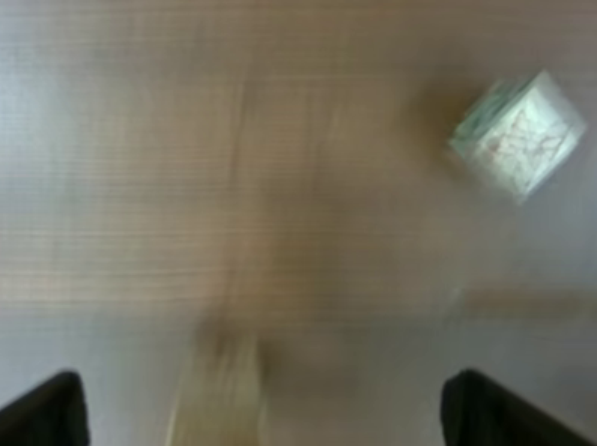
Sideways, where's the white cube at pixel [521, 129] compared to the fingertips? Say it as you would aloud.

Right by nine centimetres

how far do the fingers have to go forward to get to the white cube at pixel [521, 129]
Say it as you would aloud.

Eleven centimetres

